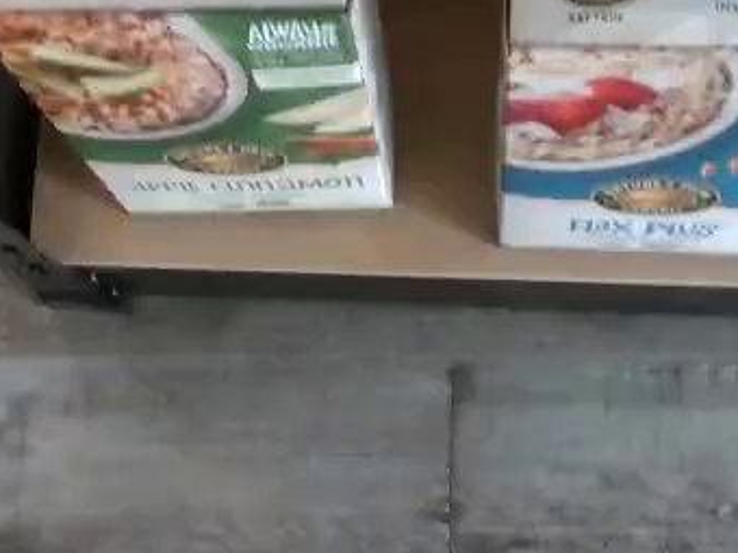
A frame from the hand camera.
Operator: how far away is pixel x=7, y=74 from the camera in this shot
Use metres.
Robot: Close to 0.60 m.
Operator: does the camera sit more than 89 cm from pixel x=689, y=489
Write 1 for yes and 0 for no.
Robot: 0
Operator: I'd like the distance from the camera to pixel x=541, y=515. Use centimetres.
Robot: Roughly 65 cm.
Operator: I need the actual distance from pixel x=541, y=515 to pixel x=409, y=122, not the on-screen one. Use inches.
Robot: Somewhere around 8 in.
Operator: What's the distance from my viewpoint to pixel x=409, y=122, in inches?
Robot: Roughly 24 in.
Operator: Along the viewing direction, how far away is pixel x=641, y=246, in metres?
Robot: 0.58 m from the camera.
